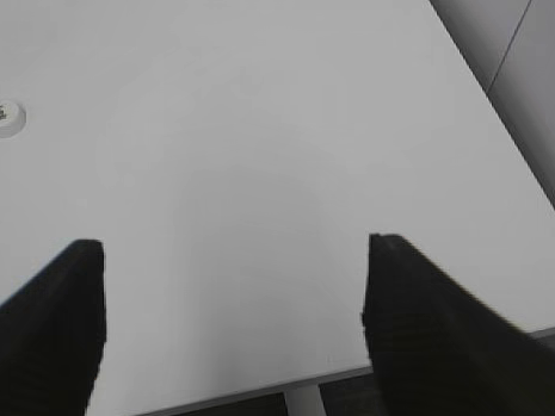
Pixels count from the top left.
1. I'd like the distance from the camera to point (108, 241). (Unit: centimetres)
37.7 cm
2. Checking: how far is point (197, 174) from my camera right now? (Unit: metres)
0.409 m
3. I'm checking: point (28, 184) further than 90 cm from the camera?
no
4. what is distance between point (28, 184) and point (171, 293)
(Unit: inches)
5.3 in
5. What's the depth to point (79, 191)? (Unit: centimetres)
39.7 cm
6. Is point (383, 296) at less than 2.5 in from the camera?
no
